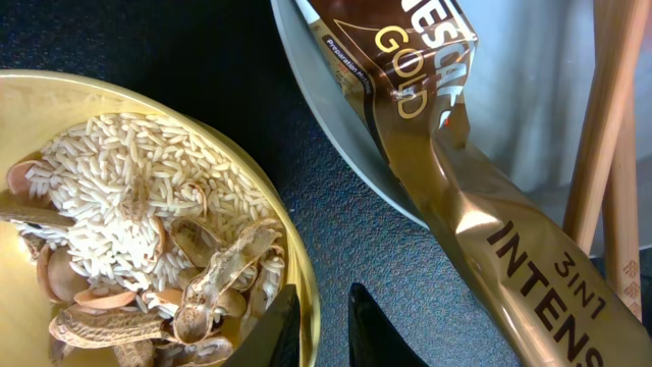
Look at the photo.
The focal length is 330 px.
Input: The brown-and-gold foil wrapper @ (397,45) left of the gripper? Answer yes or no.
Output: no
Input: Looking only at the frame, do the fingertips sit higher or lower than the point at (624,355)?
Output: higher
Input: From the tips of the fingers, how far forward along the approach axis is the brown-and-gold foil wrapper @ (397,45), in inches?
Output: 0.9 in
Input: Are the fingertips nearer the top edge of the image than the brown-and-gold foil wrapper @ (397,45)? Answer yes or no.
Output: no
